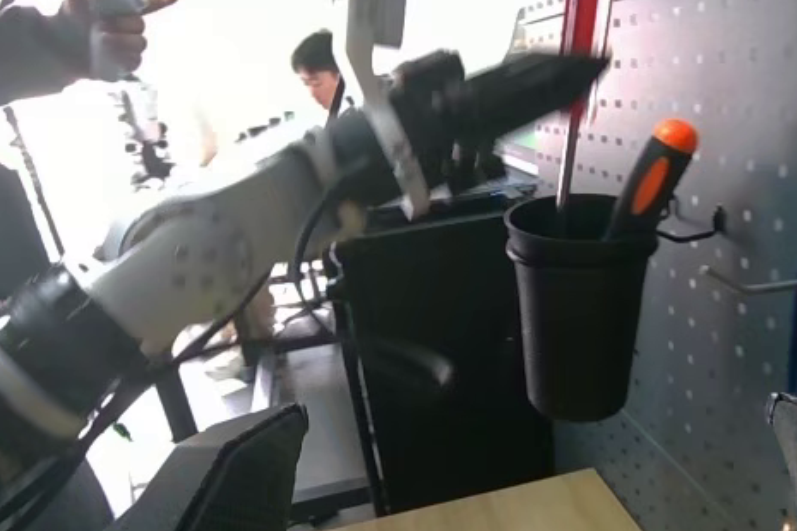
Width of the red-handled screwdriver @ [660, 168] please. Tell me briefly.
The breadth of the red-handled screwdriver @ [660, 168] is about 23 mm.
